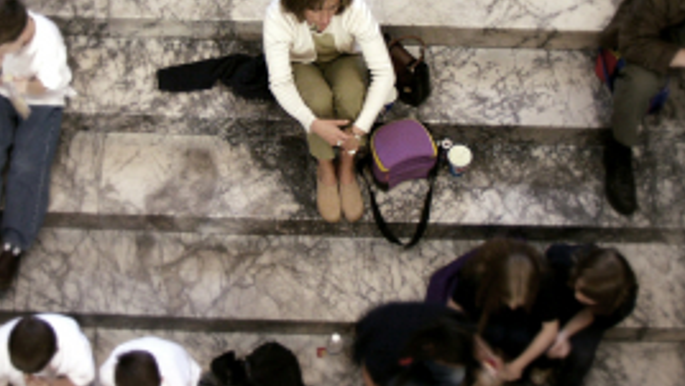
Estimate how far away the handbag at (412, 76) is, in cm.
423.8
